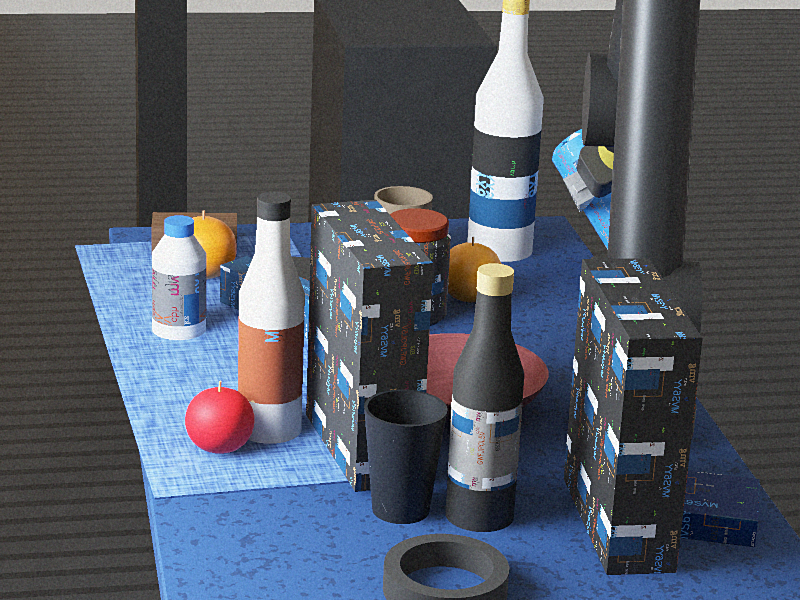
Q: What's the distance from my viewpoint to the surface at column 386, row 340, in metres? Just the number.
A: 1.73
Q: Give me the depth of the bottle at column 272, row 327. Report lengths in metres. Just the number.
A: 1.81
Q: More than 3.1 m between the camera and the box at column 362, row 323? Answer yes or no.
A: no
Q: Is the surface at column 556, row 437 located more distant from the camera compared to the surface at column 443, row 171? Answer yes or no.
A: no
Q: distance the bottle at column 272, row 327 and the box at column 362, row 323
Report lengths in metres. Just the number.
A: 0.13
